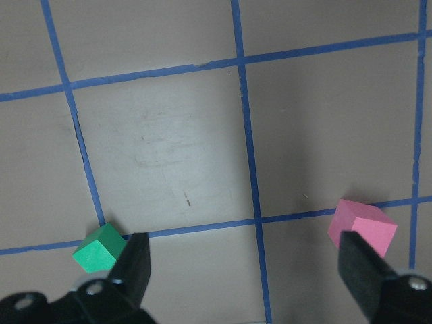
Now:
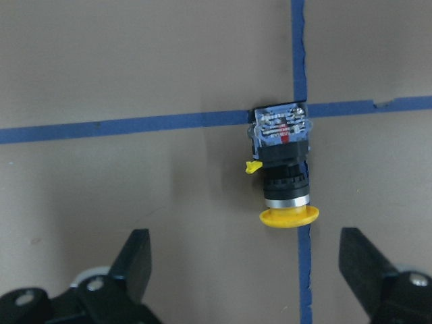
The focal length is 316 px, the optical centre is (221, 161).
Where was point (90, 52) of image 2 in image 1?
[315, 10]
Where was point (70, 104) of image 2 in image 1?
[303, 38]
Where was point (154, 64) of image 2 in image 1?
[346, 14]
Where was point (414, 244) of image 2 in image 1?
out of view
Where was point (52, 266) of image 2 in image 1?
[289, 123]
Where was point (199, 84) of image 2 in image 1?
[368, 23]
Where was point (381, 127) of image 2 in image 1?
out of view
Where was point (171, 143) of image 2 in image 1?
[352, 56]
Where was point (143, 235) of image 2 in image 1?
on the gripper
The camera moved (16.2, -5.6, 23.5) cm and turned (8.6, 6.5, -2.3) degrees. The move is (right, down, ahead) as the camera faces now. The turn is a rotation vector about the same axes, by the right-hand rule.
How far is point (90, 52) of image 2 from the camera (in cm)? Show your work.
In image 1: (315, 10)
Lens distortion: small
With the camera's turn undone = (315, 10) rotated by (-8.6, -6.5, 2.3) degrees = (278, 71)
Shift in x = 278 − 90 = 188 px
Pixels from centre = 278 − 221 = 57 px
Depth = (focal length × move right − pixels from centre × move ahead) ÷ shift = (316 × 16.2 − 57 × 23.5) ÷ 188 = (5119.2 − 1339.5) ÷ 188 = 3779.7 ÷ 188 = 20.1 cm
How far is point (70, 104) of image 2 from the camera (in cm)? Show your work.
In image 1: (303, 38)
Lens distortion: small
With the camera's turn undone = (303, 38) rotated by (-8.6, -6.5, 2.3) degrees = (267, 95)
Shift in x = 267 − 70 = 197 px
Pixels from centre = 267 − 221 = 46 px
Depth = (focal length × move right − pixels from centre × move ahead) ÷ shift = (316 × 16.2 − 46 × 23.5) ÷ 197 = (5119.2 − 1081) ÷ 197 = 4038.2 ÷ 197 = 20.5 cm
